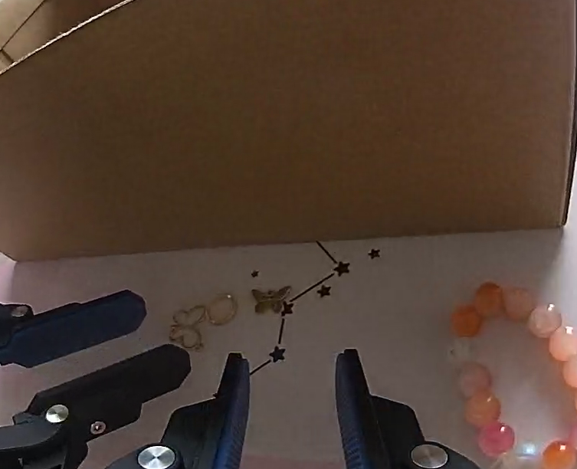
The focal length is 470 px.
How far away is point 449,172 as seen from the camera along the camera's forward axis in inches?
4.96

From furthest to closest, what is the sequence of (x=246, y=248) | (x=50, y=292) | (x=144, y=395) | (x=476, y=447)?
1. (x=50, y=292)
2. (x=246, y=248)
3. (x=144, y=395)
4. (x=476, y=447)

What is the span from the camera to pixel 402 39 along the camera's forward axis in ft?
0.293

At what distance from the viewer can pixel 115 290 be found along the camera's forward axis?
0.210 m

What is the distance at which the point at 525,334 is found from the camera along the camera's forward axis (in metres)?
0.125

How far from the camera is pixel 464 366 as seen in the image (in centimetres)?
12.8

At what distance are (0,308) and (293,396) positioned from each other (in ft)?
0.391

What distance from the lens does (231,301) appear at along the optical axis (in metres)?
0.178

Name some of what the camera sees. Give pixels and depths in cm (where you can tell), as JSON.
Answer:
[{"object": "open cardboard box", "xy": [280, 80], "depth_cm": 10.6}, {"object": "orange-pink bead bracelet", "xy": [532, 386]}]

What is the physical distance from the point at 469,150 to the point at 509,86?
25 millimetres

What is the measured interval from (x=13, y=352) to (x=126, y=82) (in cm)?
10.5

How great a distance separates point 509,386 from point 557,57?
9.0cm

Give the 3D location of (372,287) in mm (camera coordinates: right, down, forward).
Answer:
(28, 18, 157)

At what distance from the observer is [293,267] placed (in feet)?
0.574

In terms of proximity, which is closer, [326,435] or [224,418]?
[224,418]

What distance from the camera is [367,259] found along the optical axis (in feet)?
0.536

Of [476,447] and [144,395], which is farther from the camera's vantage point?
[144,395]

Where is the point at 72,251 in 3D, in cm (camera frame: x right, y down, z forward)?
(-11.3, 0.8, 22.8)
